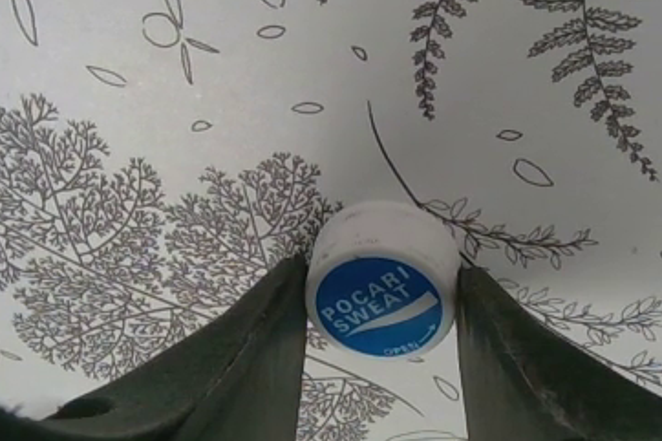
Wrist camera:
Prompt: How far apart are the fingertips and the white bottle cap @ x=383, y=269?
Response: 0.015 meters

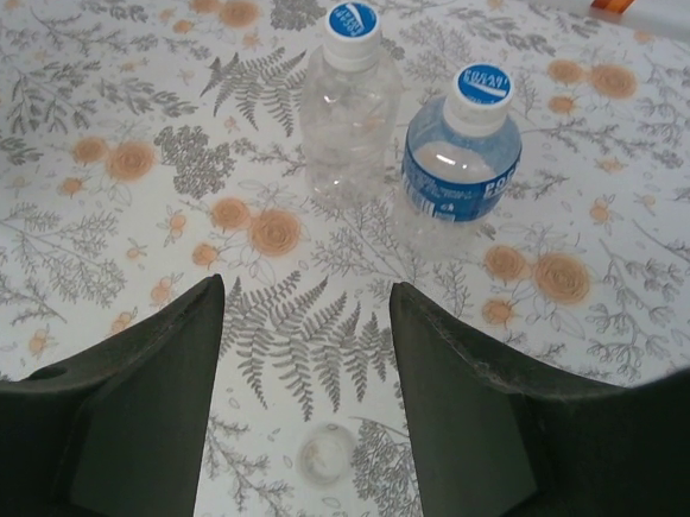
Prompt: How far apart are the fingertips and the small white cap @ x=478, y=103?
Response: 0.130 meters

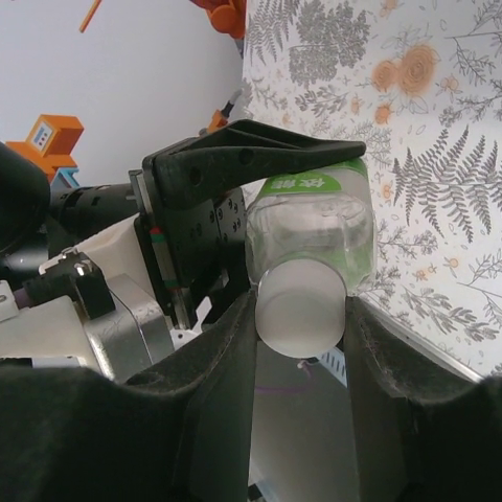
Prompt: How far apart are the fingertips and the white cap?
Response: 0.014 meters

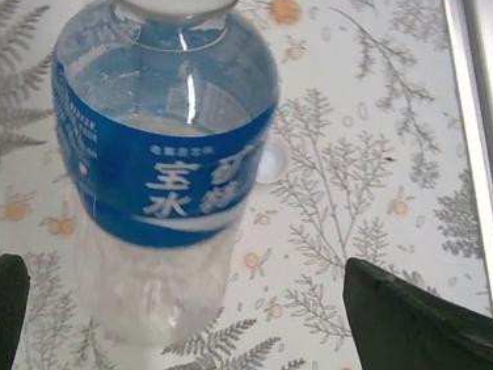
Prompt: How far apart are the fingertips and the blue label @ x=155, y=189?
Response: 0.031 meters

